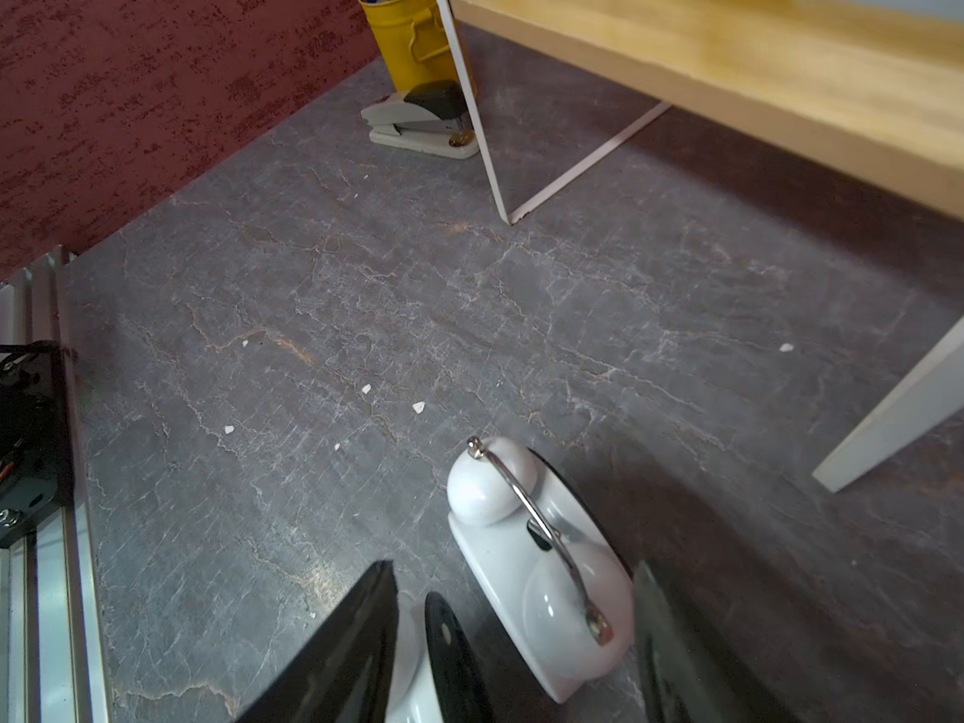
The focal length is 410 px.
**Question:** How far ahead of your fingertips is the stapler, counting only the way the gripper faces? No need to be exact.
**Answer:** 416 mm

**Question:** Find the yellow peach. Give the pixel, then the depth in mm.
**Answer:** yellow peach not visible

